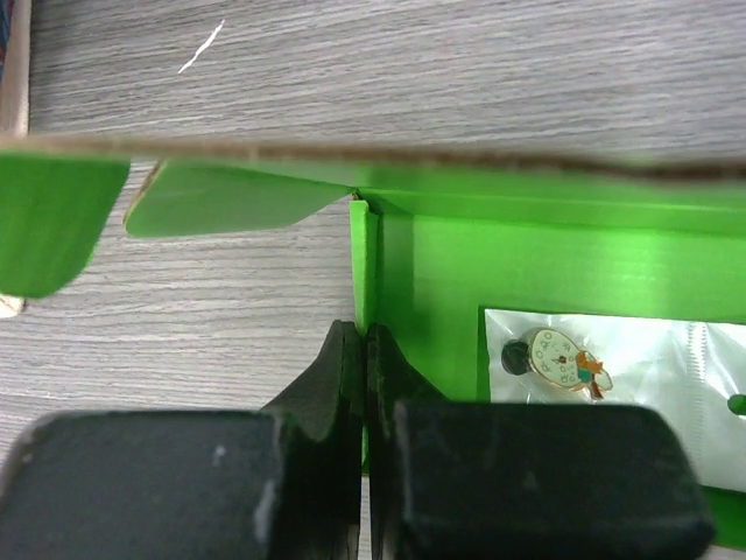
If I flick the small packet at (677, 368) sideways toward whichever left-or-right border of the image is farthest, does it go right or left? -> Left.
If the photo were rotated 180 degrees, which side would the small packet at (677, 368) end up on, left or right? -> Left.
